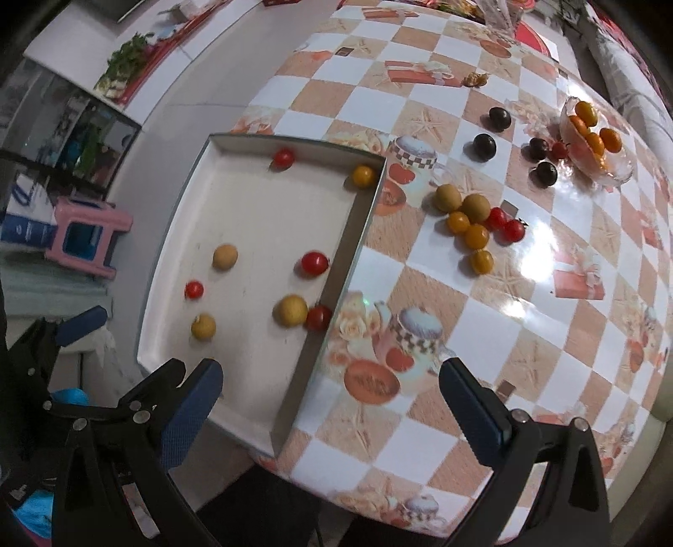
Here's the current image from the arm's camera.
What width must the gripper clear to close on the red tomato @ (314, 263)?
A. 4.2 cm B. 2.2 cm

B.

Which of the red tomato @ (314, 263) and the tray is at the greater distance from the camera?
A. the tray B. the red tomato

A.

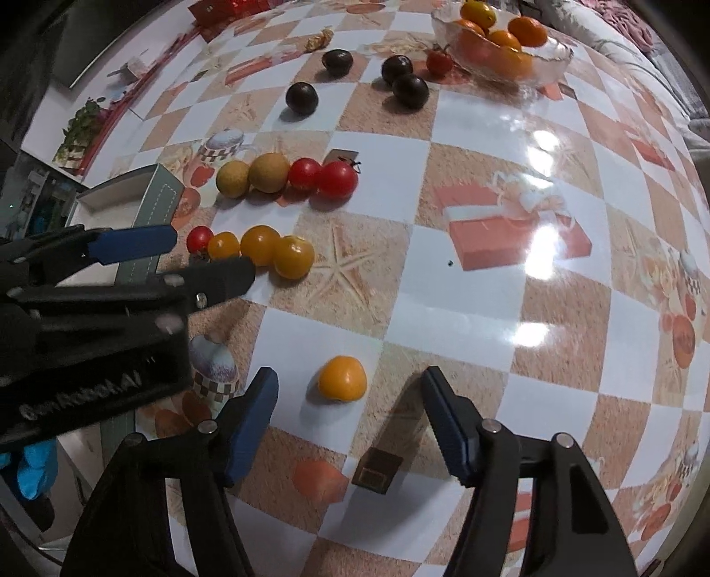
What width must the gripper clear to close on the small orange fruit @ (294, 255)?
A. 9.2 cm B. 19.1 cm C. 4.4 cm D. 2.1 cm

D.

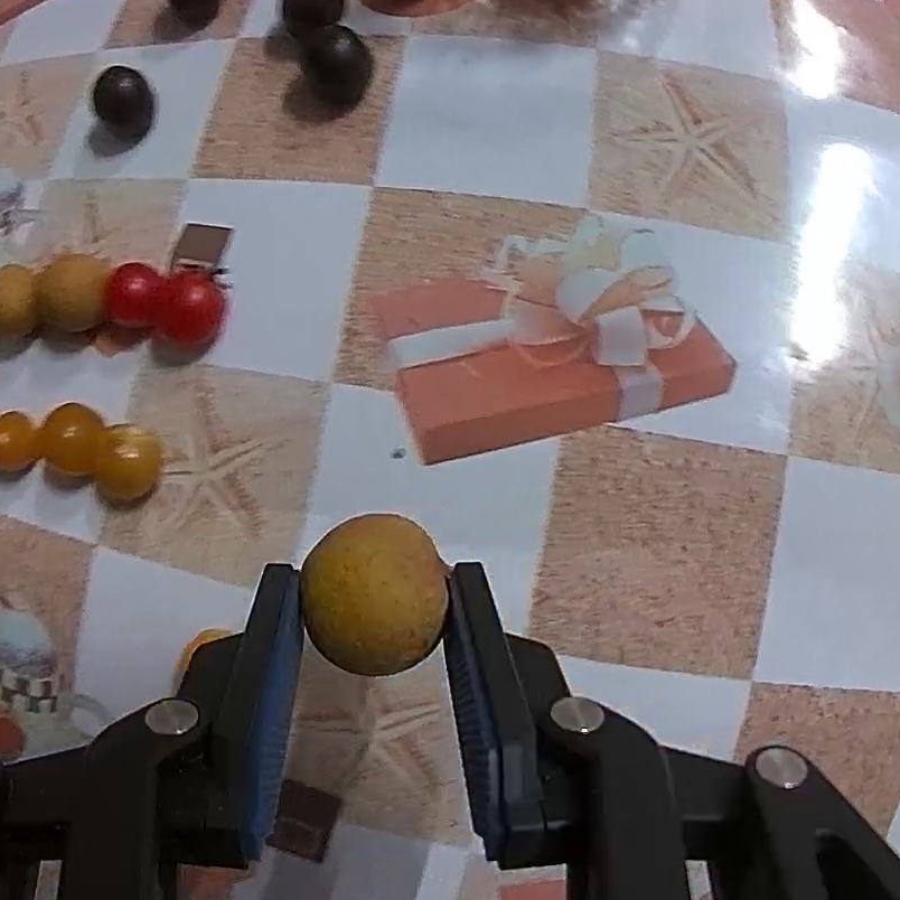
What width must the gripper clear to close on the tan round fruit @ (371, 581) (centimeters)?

2.4 cm

